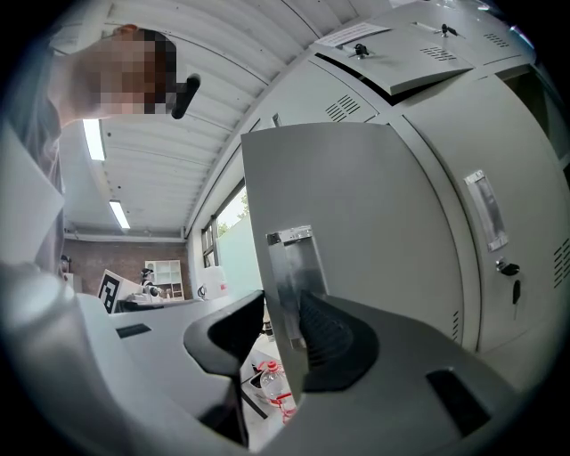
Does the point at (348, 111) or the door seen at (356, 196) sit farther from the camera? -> point at (348, 111)
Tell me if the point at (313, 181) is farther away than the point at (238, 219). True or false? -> False.
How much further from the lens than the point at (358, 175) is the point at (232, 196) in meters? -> 2.141
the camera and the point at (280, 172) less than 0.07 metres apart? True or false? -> False.
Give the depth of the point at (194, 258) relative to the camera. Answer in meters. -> 3.019
